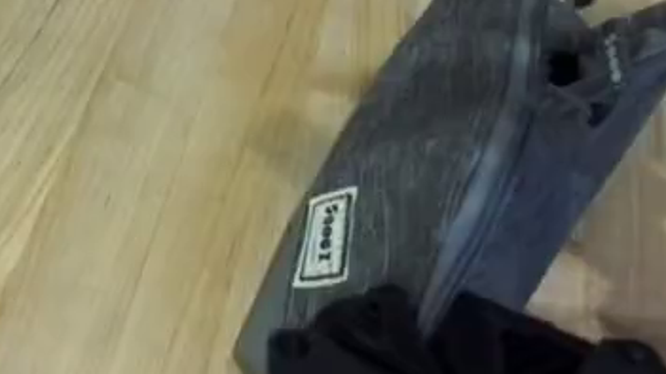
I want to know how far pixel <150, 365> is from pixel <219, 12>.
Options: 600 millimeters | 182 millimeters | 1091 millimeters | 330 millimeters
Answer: 182 millimeters
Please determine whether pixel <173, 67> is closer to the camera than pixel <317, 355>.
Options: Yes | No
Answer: No
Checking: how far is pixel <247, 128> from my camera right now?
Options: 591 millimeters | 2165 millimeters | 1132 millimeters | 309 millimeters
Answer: 309 millimeters
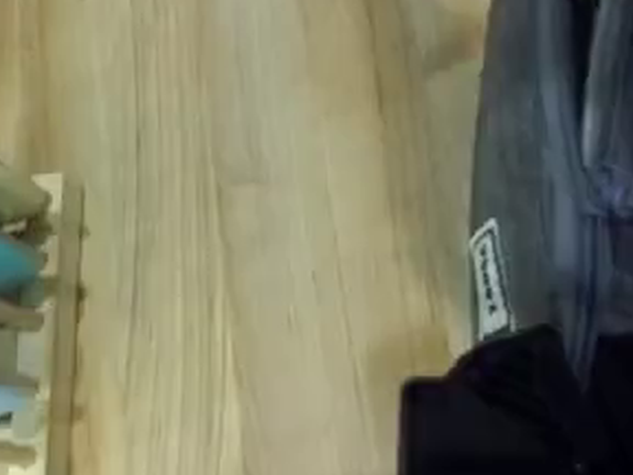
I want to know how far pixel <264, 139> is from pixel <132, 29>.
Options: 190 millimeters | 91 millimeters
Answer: 91 millimeters
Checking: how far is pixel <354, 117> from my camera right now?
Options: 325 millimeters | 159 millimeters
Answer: 325 millimeters
